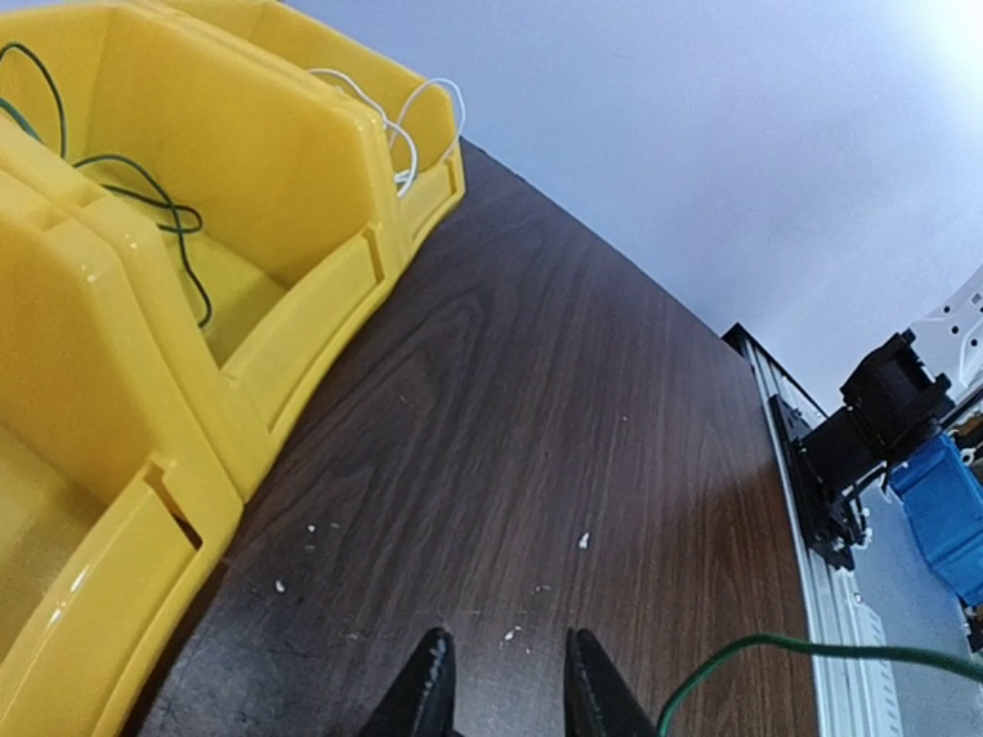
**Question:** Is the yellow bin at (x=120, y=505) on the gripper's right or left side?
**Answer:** Left

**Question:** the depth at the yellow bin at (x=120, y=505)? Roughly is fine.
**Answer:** Around 3 in

